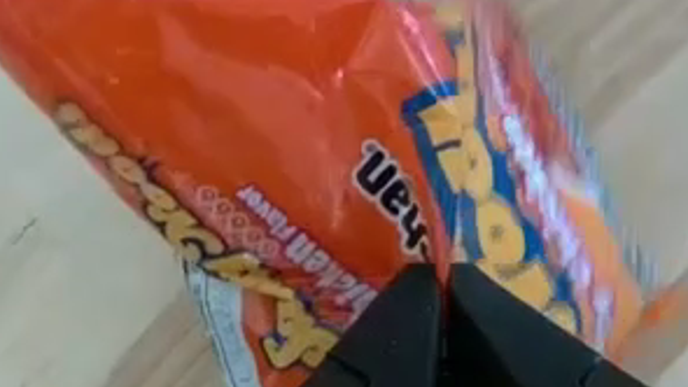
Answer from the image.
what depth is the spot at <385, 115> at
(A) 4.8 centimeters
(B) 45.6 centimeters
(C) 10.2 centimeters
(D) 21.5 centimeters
(C) 10.2 centimeters
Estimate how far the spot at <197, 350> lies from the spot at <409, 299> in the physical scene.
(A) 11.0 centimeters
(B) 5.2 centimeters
(A) 11.0 centimeters
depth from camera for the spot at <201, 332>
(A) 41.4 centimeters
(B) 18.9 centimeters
(B) 18.9 centimeters
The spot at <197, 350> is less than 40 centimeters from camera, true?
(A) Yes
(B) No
(A) Yes
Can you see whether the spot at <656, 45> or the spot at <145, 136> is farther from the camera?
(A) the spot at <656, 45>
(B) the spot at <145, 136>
(A) the spot at <656, 45>
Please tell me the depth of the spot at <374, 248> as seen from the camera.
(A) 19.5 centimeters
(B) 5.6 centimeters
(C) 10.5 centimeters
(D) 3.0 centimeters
(C) 10.5 centimeters
